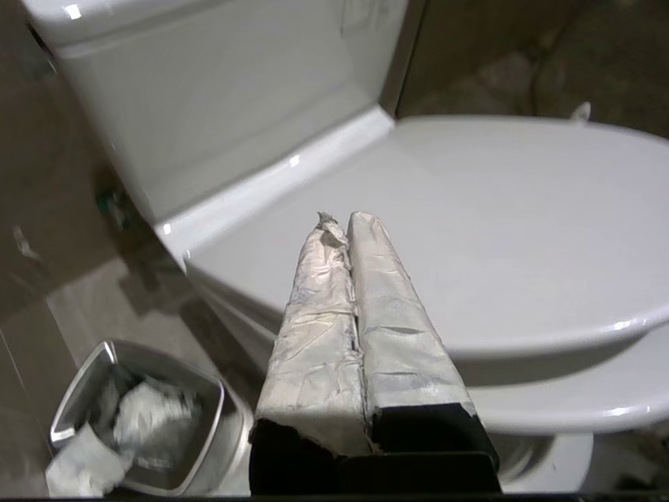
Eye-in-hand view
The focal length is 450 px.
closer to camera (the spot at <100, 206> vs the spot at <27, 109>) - the spot at <27, 109>
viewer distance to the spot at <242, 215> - 62.1 centimetres
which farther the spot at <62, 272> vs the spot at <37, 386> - the spot at <62, 272>
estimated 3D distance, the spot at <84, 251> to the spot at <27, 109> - 39.1 centimetres
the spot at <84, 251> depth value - 93.6 centimetres
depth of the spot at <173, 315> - 101.0 centimetres
